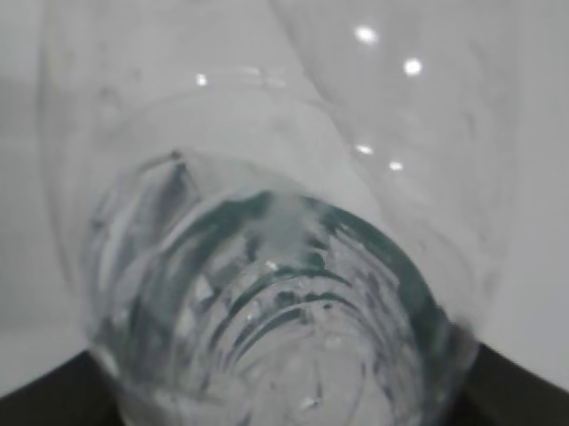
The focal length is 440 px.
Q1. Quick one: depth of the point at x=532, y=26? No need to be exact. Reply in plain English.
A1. Looks like 38 centimeters.

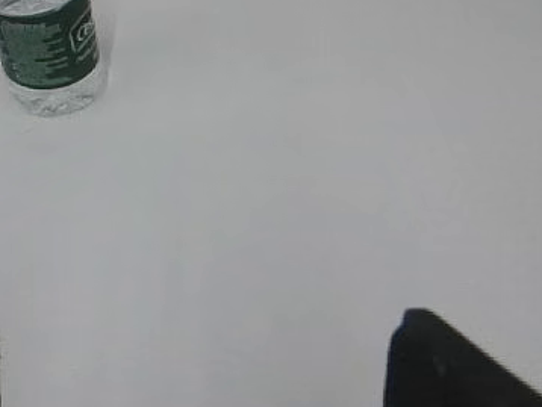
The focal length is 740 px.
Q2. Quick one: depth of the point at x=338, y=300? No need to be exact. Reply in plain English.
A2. Looks like 38 centimeters.

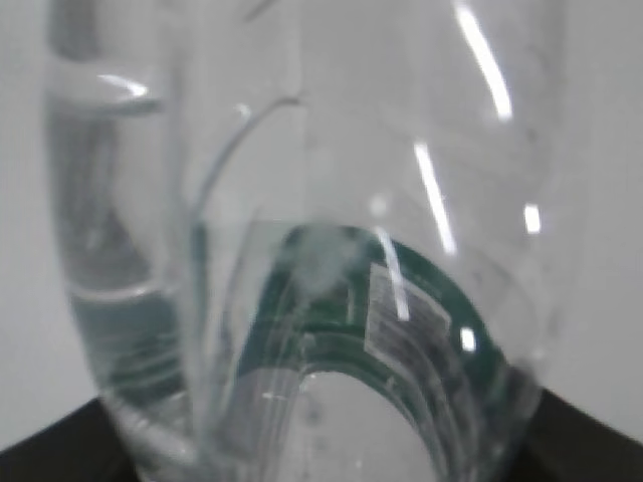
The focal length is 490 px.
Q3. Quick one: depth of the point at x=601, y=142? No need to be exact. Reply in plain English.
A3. Looks like 30 centimeters.

